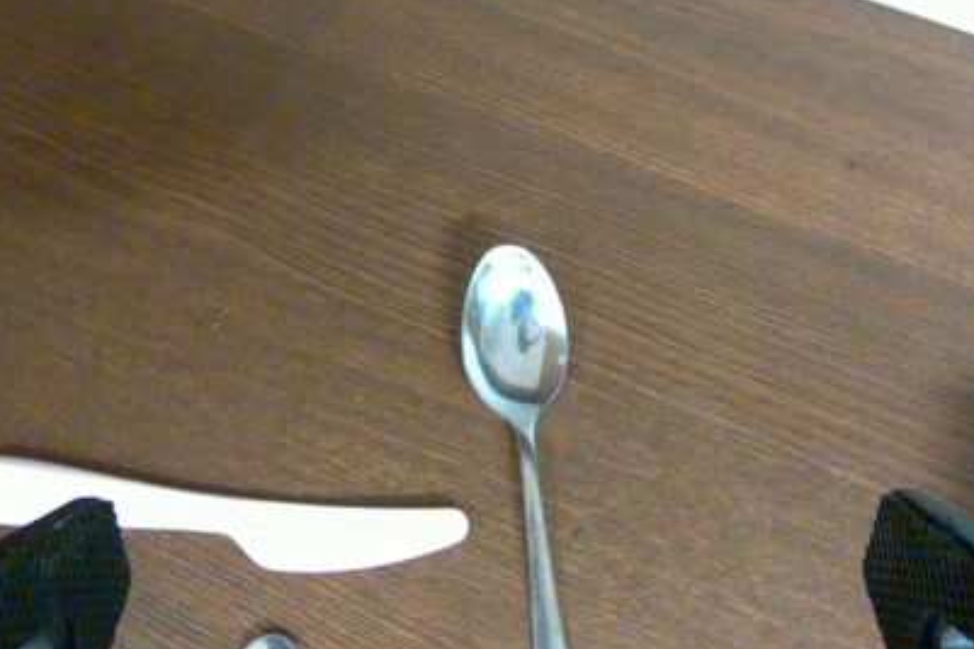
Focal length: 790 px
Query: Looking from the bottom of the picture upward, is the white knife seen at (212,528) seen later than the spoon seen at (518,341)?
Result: no
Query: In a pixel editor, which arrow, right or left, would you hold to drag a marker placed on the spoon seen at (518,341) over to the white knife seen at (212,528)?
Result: left
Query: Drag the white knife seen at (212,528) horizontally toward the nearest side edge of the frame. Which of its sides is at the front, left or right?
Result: left
